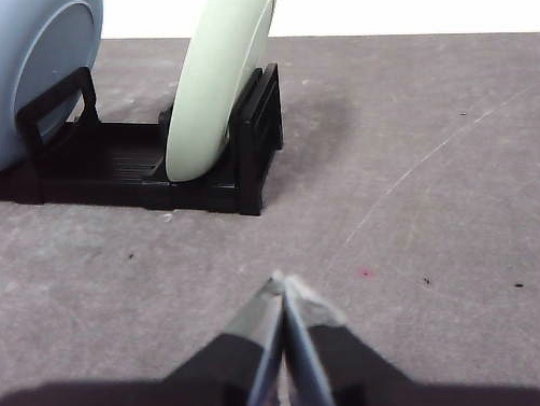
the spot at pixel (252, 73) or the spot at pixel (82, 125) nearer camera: the spot at pixel (252, 73)
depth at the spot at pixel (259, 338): 3.7 inches
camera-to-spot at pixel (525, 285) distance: 11.2 inches
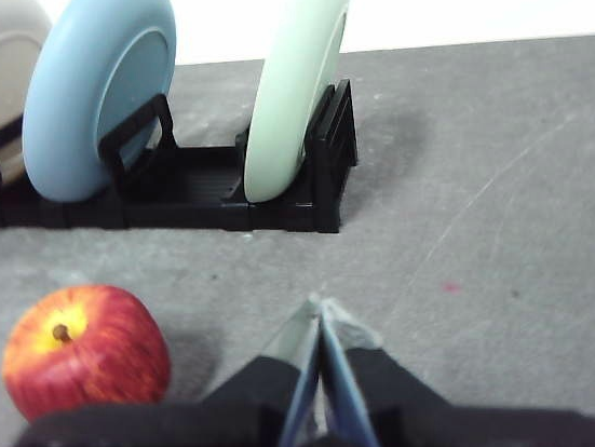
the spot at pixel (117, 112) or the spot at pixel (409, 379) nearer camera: the spot at pixel (409, 379)
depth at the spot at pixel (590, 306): 10.6 inches
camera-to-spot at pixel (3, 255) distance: 16.1 inches
